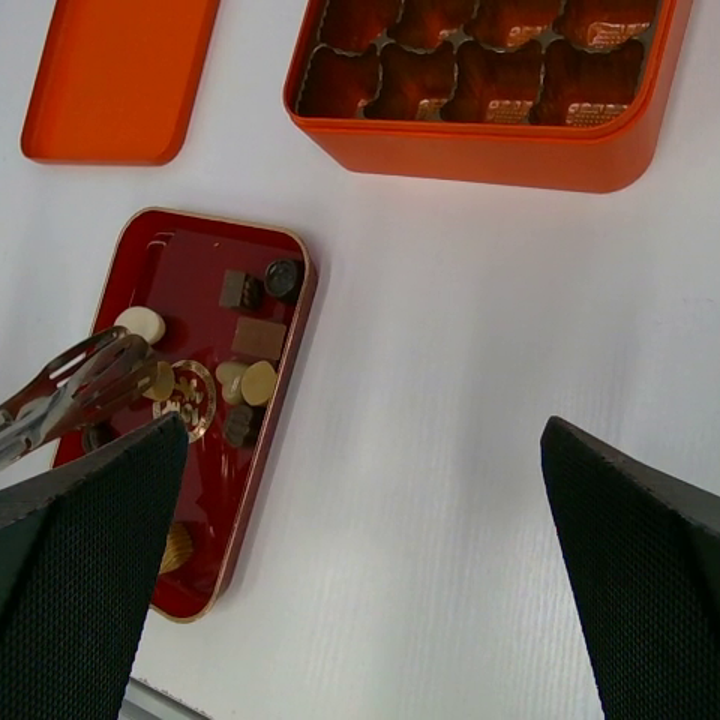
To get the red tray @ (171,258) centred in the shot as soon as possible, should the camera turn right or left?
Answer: left
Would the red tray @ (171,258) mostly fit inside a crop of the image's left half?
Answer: yes
